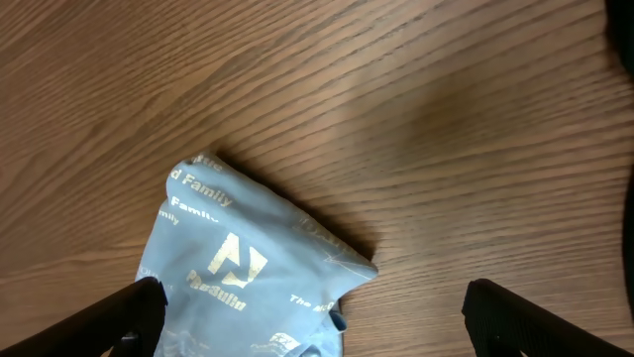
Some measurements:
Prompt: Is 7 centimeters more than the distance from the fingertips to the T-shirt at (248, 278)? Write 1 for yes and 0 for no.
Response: 0

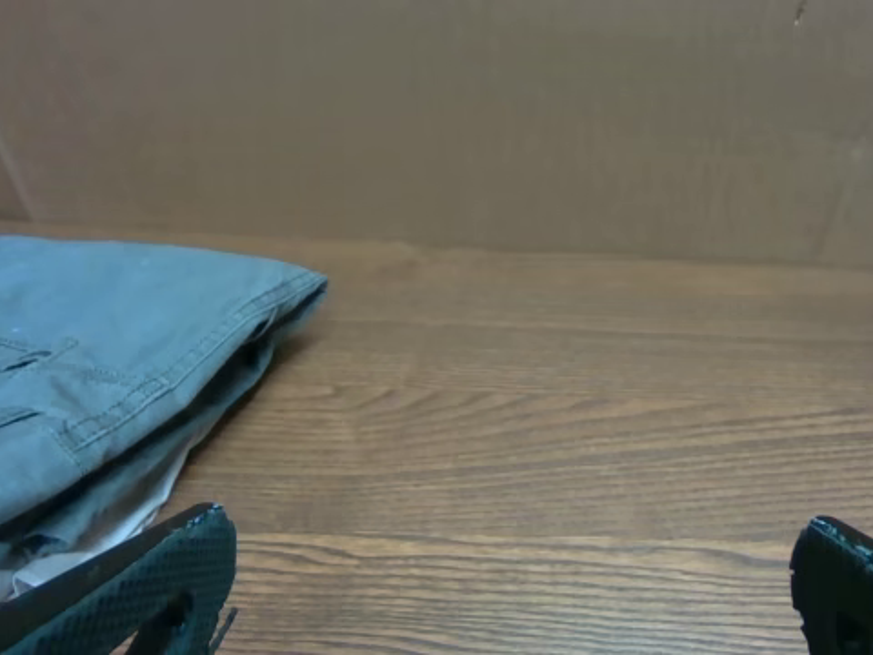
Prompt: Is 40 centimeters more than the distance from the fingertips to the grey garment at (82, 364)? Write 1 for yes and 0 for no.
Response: 1

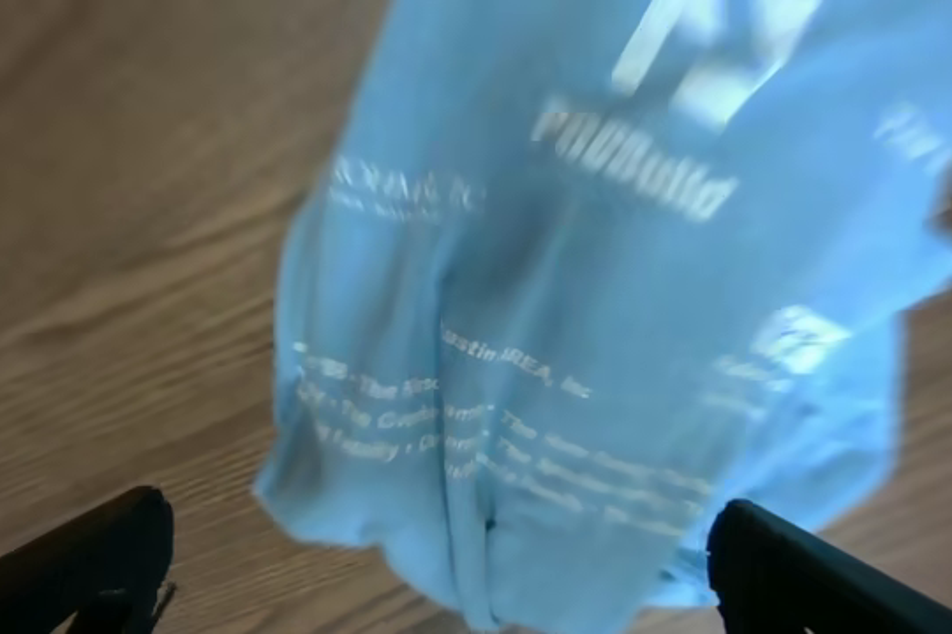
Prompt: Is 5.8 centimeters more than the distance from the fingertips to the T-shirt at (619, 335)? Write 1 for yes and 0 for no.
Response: 0

